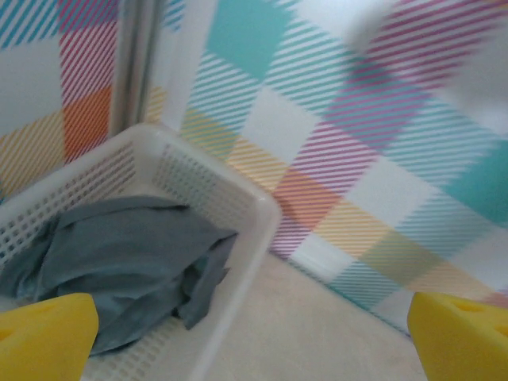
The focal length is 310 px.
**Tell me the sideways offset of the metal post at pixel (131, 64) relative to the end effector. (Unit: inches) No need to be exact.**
6 in to the left.

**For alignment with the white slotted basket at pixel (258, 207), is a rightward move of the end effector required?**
Yes.

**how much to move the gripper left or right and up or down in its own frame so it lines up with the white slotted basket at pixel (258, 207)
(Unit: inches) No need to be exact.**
1 in to the right; 6 in down.

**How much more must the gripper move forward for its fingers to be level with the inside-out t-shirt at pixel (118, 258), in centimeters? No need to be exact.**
Approx. 19 cm.

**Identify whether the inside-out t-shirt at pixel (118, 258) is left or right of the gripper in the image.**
Left.

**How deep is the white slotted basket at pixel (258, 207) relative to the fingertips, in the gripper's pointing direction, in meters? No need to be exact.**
Approx. 0.34 m.

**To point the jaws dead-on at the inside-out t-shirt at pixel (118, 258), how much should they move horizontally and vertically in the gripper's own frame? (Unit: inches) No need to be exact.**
5 in to the left; 5 in down.

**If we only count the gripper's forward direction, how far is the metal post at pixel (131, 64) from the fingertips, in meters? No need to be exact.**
Approx. 0.38 m.

